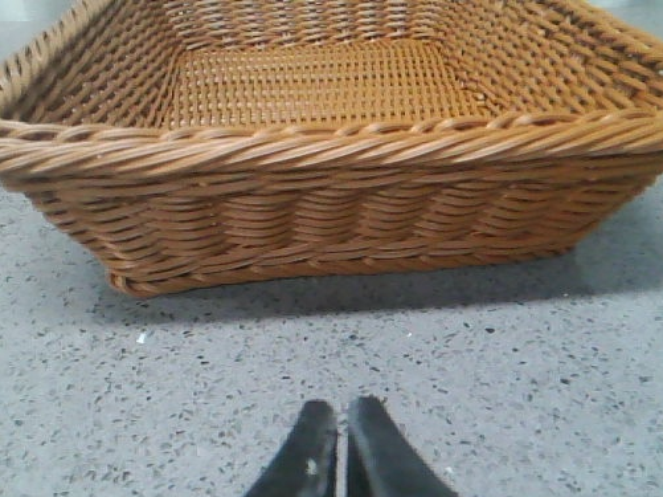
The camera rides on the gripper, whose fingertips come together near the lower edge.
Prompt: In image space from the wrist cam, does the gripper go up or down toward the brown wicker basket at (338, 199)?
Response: up

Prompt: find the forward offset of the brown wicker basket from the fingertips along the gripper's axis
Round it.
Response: roughly 10 cm

